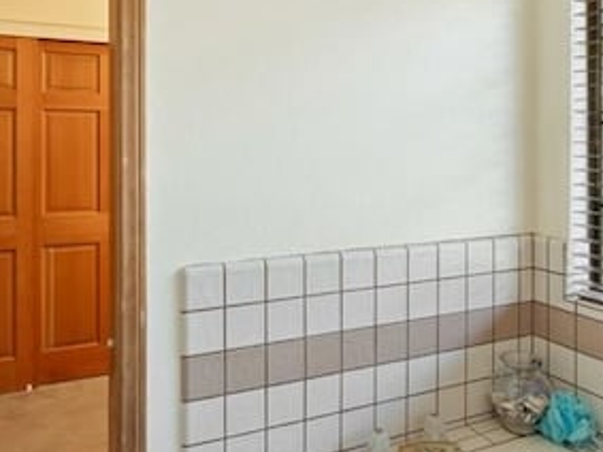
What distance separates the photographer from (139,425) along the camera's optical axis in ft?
4.93

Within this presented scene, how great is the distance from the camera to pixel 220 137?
1489 mm

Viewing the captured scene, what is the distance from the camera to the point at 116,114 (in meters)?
1.38

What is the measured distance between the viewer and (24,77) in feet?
11.6

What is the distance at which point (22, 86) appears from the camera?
11.6 feet

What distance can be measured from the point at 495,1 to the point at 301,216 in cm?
90

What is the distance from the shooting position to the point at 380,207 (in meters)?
1.69

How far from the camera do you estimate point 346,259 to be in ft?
5.41

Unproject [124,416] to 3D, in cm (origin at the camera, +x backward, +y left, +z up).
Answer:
(-149, 40, -42)

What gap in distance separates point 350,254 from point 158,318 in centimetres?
51

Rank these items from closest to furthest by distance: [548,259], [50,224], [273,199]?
[273,199] < [548,259] < [50,224]

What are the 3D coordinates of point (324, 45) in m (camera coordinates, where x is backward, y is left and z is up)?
(-1.55, -0.06, 0.48)

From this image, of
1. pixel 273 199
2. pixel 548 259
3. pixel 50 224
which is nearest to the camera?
pixel 273 199

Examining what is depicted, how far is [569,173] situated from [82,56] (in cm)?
303

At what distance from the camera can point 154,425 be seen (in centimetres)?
152

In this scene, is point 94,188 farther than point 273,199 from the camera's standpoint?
Yes

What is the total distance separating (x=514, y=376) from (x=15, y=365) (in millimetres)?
2986

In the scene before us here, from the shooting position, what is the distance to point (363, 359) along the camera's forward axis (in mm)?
1700

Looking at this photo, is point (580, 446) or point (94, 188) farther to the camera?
point (94, 188)

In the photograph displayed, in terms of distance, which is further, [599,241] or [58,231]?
[58,231]

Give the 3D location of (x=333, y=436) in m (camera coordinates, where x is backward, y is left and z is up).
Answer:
(-1.70, -0.09, -0.54)

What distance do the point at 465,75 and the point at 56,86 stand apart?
277cm

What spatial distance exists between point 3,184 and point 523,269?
9.77 ft
